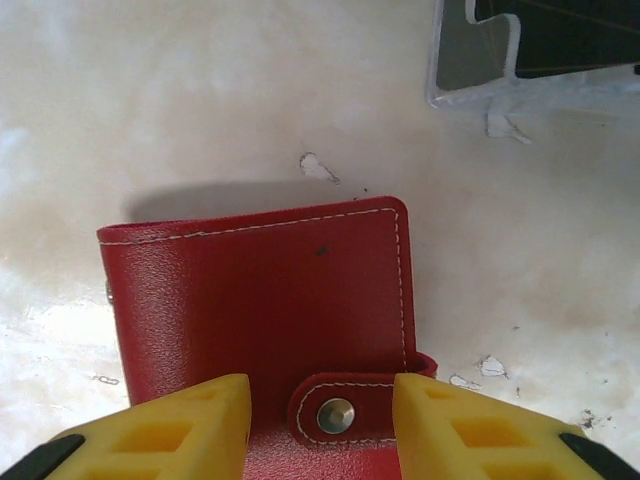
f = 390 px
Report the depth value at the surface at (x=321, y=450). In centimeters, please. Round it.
10 centimeters.

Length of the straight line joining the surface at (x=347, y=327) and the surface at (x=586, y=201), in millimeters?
81 millimeters.

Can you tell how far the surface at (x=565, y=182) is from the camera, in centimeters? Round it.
11 centimeters.

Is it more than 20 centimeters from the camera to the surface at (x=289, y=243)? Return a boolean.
False

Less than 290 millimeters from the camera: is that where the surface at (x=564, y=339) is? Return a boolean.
True

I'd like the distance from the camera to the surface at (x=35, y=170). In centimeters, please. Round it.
10 centimeters.

